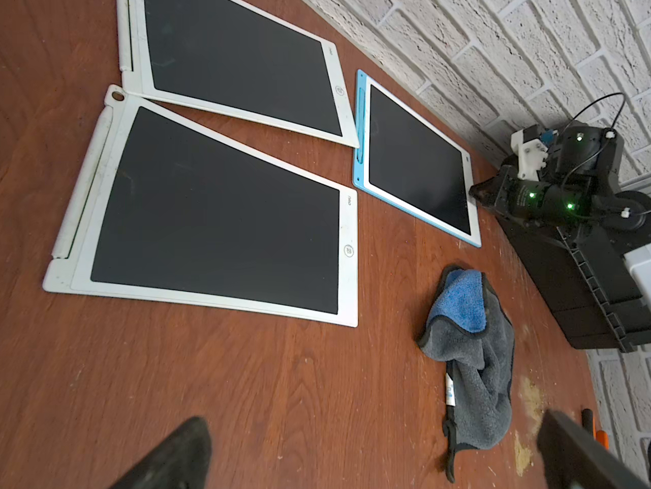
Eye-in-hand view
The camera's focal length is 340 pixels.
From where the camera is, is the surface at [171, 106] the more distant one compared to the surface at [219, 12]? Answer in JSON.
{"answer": false}
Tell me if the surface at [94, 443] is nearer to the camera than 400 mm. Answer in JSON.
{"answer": true}
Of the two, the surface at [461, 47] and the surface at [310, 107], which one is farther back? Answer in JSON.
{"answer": "surface at [461, 47]"}
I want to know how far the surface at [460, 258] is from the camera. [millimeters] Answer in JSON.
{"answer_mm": 516}
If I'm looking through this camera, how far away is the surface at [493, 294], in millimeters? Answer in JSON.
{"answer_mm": 521}
